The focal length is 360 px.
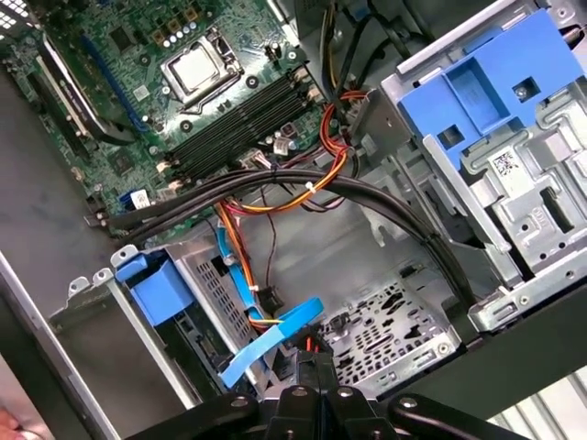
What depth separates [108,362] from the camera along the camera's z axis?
260 millimetres

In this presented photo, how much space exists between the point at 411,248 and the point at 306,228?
103 millimetres

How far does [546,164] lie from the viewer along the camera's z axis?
0.183 m

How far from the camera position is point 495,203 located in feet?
0.617

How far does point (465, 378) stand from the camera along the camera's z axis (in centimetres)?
18.2

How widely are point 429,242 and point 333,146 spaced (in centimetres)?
12.1

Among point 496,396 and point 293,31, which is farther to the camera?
point 293,31

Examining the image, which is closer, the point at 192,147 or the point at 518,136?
the point at 518,136

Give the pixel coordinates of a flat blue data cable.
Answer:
(271, 342)

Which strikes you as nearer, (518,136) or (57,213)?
(518,136)

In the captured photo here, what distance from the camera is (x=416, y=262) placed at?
348mm

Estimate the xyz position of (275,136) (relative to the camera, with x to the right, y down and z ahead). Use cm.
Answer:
(-1.7, -8.0, 32.9)

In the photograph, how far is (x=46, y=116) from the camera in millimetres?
351

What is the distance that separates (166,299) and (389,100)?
6.48 inches

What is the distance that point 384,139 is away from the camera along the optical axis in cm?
24.3

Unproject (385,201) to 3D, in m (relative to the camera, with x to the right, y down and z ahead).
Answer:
(0.058, -0.015, 0.230)

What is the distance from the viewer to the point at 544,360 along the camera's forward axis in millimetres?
178

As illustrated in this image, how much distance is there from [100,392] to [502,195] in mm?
271
